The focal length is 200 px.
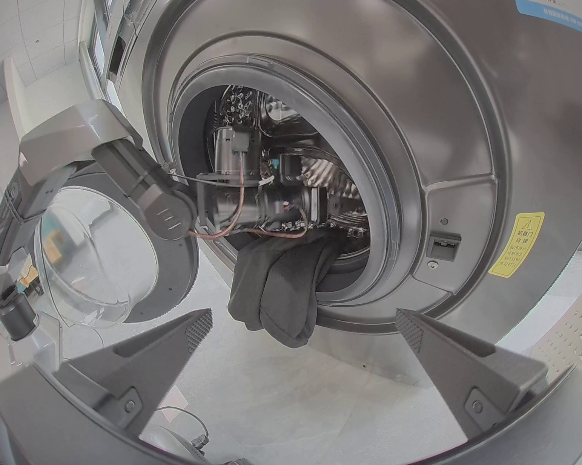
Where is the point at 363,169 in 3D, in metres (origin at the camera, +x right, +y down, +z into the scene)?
(0.046, -0.039, 0.115)

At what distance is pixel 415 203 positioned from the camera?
11.2 centimetres

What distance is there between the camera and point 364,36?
63mm

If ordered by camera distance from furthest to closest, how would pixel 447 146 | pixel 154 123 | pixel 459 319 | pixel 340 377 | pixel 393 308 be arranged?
1. pixel 340 377
2. pixel 154 123
3. pixel 393 308
4. pixel 459 319
5. pixel 447 146

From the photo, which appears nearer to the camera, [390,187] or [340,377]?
[390,187]

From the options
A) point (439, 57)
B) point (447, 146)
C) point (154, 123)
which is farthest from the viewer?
point (154, 123)

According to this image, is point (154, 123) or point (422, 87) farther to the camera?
point (154, 123)

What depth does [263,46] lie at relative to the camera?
9.3 centimetres

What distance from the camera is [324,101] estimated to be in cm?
9.9

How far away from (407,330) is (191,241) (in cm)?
38.3

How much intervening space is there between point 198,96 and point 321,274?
0.28m

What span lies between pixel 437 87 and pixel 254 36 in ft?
0.38

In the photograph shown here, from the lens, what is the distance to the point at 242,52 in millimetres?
102

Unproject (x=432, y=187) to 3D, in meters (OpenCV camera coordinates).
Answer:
(0.083, -0.025, 0.097)

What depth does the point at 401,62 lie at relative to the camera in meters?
0.06

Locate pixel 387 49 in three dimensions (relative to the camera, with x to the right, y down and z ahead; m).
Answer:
(0.045, -0.085, 0.062)

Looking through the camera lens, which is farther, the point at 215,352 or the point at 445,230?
the point at 215,352

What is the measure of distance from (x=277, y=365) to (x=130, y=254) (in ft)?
1.52

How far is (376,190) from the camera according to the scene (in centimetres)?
12.0

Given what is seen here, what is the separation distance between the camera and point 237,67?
0.360 feet

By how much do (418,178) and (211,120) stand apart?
267mm

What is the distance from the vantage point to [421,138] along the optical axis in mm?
84
